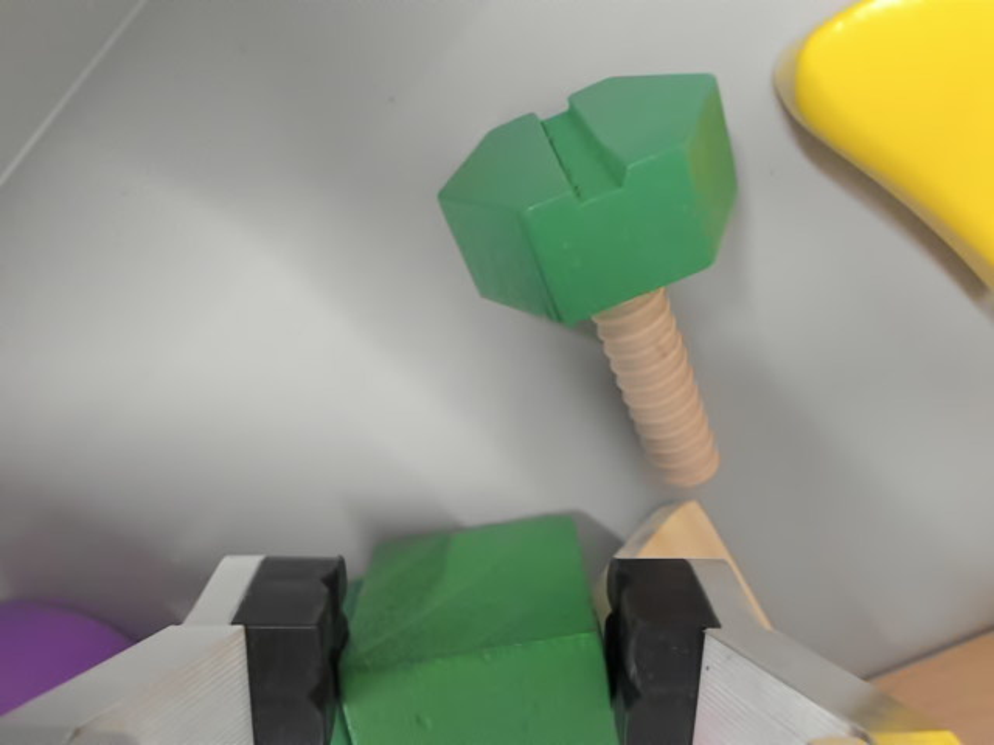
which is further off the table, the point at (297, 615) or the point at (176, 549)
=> Of the point at (297, 615) and the point at (176, 549), the point at (297, 615) is higher.
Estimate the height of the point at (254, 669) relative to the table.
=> Relative to the table, the height of the point at (254, 669) is 3.8 cm.
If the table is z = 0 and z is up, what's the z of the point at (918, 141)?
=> The point at (918, 141) is 2.0 cm above the table.
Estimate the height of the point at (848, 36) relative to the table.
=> The point at (848, 36) is 1.9 cm above the table.
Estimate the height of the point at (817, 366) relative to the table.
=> Relative to the table, the height of the point at (817, 366) is 0.0 cm.
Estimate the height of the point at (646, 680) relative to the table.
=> Relative to the table, the height of the point at (646, 680) is 3.9 cm.
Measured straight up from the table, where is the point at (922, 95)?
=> The point at (922, 95) is 2.1 cm above the table.
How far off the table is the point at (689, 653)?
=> Relative to the table, the height of the point at (689, 653) is 3.8 cm.
